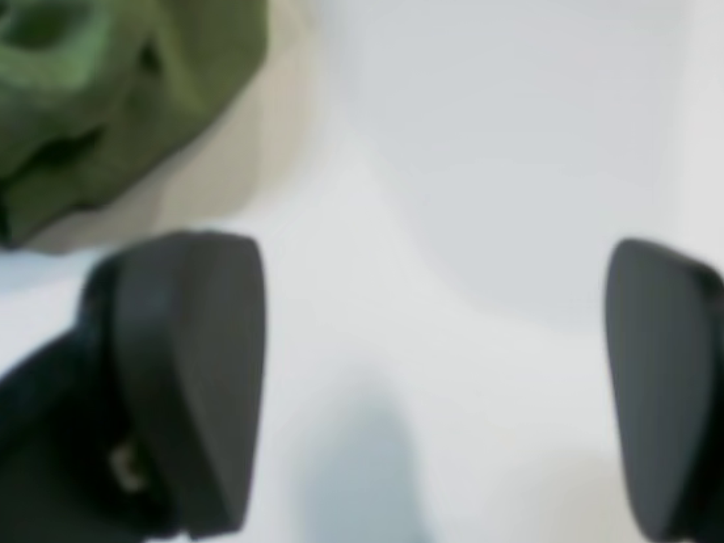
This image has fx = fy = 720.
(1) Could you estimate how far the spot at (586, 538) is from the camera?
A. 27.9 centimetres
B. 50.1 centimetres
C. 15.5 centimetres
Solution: C
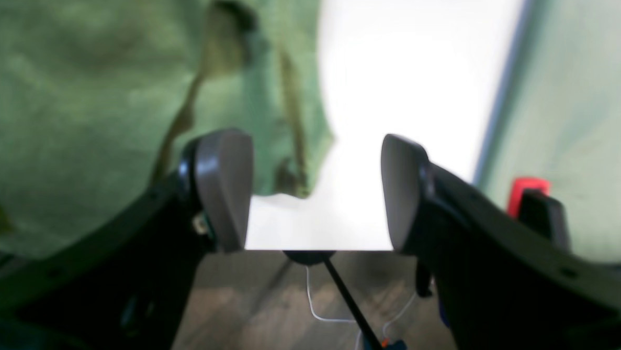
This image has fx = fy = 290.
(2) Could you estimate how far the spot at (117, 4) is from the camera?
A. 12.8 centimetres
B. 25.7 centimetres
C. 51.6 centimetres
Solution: A
